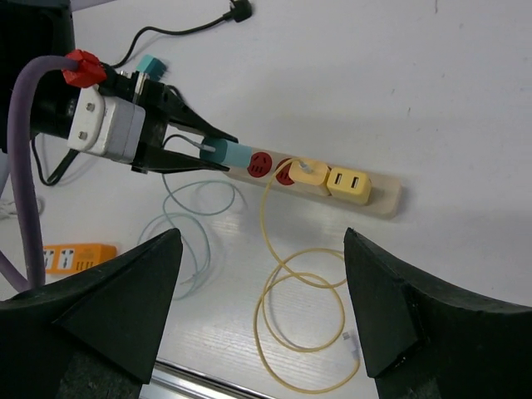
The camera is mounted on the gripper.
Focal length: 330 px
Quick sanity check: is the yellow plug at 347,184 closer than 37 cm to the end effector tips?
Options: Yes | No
Yes
